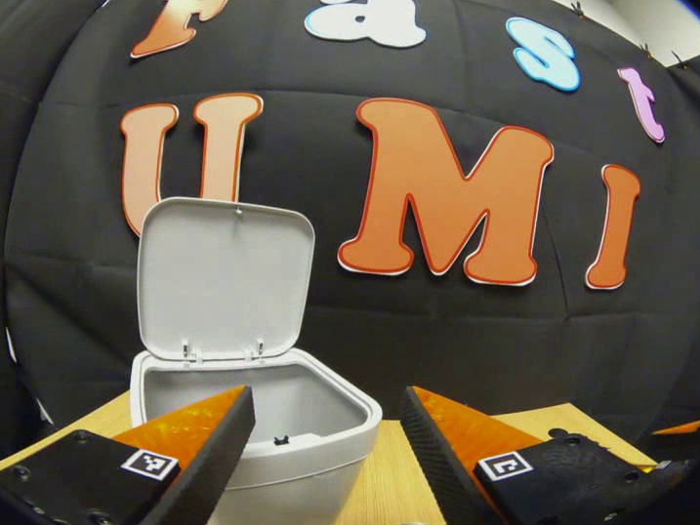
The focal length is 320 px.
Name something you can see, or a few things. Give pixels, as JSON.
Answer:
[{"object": "white desktop bin", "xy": [298, 486]}]

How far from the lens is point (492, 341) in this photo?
0.544 metres

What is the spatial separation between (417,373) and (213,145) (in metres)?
0.602

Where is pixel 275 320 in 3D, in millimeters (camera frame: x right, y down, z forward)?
(-94, 85, 385)

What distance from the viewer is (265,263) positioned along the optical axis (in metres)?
0.361

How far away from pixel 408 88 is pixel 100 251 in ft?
2.322

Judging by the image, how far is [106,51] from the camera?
0.418 meters

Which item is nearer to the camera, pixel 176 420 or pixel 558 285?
pixel 176 420

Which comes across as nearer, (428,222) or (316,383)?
(316,383)

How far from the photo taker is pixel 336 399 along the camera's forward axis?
0.323 m

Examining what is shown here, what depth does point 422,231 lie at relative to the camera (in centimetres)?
49.0

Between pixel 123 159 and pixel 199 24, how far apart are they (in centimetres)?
38.6

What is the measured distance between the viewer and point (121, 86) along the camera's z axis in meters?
0.443

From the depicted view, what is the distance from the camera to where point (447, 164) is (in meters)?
0.472

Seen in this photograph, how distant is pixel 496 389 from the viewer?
57.6 centimetres

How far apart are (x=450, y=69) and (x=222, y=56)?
1.455ft

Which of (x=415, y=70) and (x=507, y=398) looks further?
(x=507, y=398)

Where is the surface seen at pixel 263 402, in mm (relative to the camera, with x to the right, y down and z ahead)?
(-120, 229, 393)
